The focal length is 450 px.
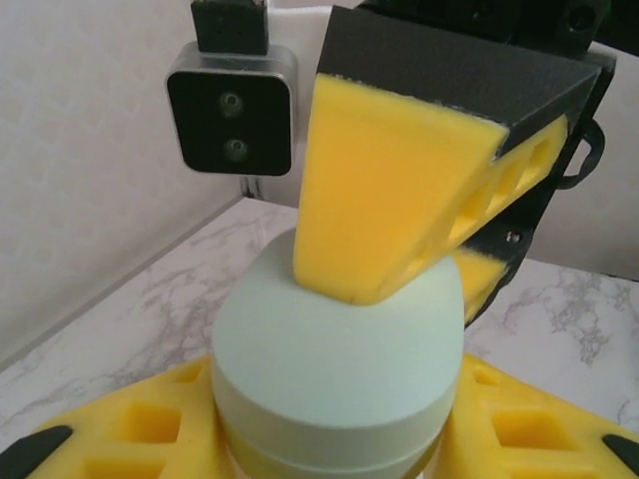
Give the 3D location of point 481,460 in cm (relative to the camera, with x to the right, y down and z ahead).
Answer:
(2.0, 2.7, 5.4)

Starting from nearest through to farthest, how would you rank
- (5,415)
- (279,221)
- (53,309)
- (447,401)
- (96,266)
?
(447,401) → (5,415) → (53,309) → (96,266) → (279,221)

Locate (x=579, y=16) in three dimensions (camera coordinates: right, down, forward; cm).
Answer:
(6.4, -5.5, 10.8)

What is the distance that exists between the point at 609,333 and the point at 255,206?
1.944ft

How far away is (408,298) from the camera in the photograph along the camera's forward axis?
0.244ft

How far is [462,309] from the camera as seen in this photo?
75 mm

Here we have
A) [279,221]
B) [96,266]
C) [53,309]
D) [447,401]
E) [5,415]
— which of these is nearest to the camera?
[447,401]

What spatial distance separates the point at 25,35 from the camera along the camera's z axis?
0.51 meters

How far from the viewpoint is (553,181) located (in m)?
0.13

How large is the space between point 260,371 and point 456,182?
0.130 feet

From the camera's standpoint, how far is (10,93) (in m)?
0.51

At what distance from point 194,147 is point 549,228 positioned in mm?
658

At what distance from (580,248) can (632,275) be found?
0.08 meters

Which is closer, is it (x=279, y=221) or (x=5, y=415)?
(x=5, y=415)

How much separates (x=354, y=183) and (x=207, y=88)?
93 millimetres

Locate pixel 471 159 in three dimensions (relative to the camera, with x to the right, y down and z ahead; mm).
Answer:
(23, -12, 66)

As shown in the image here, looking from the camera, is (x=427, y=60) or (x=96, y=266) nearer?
(x=427, y=60)

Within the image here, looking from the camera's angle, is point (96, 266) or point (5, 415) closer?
point (5, 415)

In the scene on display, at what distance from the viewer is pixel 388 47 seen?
0.08m

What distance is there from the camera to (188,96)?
14.8 cm

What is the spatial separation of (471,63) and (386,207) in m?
0.03

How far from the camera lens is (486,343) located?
51.5cm

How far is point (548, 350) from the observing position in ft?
1.64
